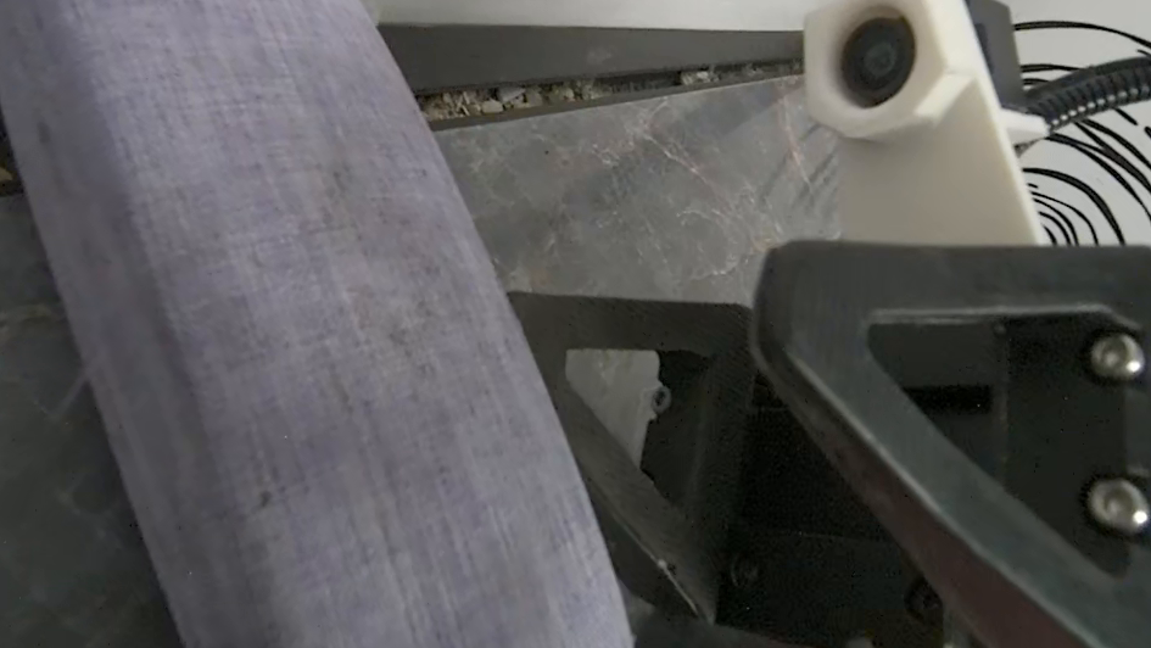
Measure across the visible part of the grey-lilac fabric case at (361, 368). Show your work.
Real size: about 5.5 cm
Opposite edges: (118, 463), (509, 311)
Size in pixels = sqrt((509 - 118)^2 + (463 - 311)^2) = 420 px
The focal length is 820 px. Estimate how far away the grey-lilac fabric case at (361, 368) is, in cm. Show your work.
Depth = focal length * real size / size in pixels = 820 * 5.5 / 420 = 10.7 cm
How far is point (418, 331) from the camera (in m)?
0.111
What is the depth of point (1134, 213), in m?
0.596
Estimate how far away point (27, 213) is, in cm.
12.4
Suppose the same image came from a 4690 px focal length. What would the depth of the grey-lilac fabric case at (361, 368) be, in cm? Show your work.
Depth = focal length * real size / size in pixels = 4690 * 5.5 / 420 = 61.4 cm
